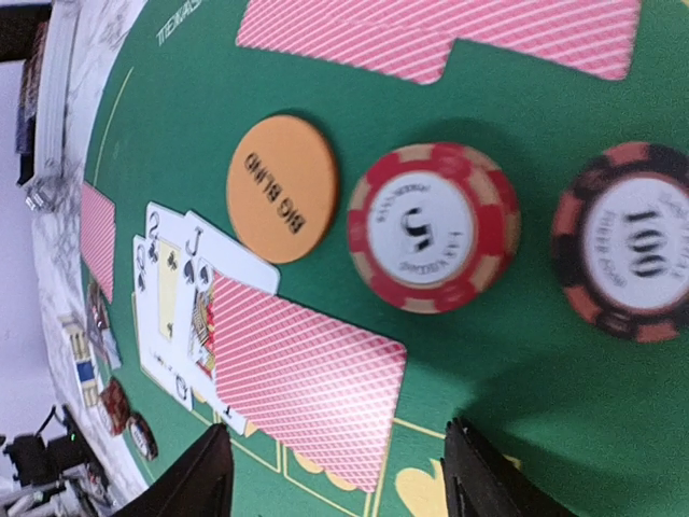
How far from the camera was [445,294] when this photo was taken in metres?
0.083

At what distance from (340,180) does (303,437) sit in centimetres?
9.7

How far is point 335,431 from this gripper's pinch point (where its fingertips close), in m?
0.030

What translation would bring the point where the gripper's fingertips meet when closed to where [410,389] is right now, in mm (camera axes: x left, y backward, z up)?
(-21, -8, 13)

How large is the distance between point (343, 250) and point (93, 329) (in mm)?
258

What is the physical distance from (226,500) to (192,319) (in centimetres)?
9.9

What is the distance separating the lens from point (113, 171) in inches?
8.46

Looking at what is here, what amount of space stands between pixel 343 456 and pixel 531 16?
147 millimetres

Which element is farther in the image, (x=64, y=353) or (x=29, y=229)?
(x=29, y=229)

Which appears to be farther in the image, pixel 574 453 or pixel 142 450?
pixel 142 450

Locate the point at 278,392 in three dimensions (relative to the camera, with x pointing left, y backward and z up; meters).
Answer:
(0.022, -0.137, -0.053)

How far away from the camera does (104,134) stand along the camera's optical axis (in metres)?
0.222

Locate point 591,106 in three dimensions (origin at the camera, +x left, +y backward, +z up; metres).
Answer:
(-0.057, -0.065, 0.033)

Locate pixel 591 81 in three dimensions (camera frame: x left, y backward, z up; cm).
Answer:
(-5.8, -6.4, 3.9)

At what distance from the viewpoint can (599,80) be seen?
0.205 feet

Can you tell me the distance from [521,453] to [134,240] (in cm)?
21.7

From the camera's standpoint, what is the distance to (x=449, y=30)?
0.267 ft

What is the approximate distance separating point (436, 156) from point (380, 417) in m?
0.080

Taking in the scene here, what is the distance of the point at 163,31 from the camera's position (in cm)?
16.5

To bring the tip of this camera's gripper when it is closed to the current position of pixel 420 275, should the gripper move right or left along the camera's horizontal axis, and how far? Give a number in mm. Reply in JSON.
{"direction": "right", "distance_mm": 19}

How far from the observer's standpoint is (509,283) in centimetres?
8.2

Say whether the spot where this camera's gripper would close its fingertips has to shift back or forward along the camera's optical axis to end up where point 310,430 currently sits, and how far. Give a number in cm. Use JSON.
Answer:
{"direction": "forward", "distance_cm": 3.6}

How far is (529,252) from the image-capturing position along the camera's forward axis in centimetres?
7.9

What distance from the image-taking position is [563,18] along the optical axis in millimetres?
64

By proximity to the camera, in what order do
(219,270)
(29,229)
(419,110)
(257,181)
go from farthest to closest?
(29,229) > (219,270) > (257,181) > (419,110)

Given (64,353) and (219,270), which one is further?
(64,353)

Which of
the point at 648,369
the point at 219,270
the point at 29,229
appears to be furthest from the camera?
the point at 29,229
